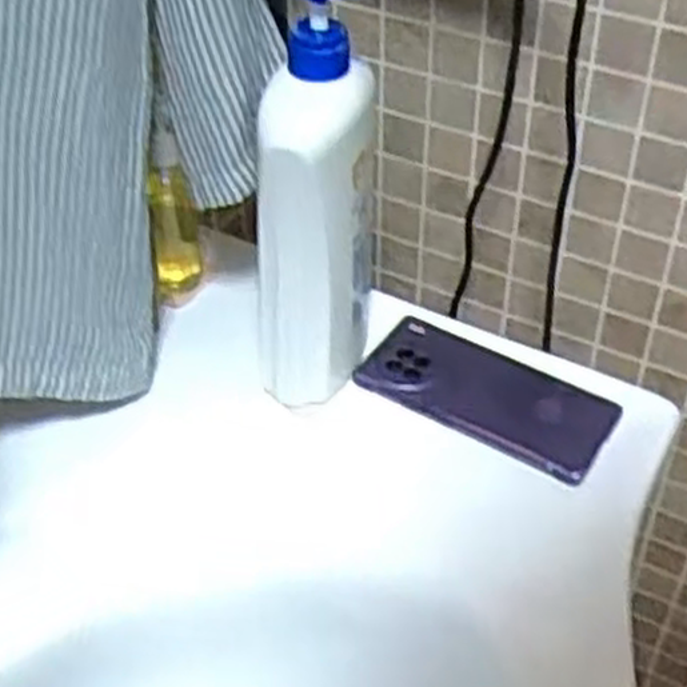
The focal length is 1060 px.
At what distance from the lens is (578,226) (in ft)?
2.681

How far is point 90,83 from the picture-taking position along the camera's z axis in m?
0.582

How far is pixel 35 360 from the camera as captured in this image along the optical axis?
2.098 feet

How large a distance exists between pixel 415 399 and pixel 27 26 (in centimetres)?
33.3

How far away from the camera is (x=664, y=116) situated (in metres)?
0.715

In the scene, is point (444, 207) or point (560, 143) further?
point (444, 207)

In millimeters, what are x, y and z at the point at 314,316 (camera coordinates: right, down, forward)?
(-19, -17, 680)

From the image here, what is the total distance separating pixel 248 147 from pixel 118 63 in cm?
10.2

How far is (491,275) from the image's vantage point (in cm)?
90.2

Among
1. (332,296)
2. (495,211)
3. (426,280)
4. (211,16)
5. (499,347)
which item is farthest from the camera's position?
(426,280)

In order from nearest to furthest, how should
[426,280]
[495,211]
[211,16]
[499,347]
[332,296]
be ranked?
1. [211,16]
2. [332,296]
3. [499,347]
4. [495,211]
5. [426,280]

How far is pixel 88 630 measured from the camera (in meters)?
0.610

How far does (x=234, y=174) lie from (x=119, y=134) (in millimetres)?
85

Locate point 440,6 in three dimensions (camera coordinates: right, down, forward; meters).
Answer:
(0.071, -0.248, 0.765)

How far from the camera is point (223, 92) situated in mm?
639

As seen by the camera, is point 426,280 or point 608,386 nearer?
point 608,386

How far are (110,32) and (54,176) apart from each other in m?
0.085

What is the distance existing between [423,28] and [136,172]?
0.918ft

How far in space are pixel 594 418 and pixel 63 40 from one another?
40.0 cm

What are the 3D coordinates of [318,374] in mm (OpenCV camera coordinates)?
(-17, 20, 706)

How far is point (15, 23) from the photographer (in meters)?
0.538

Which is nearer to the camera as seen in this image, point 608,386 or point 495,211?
point 608,386

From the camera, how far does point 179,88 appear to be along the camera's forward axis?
2.067 feet
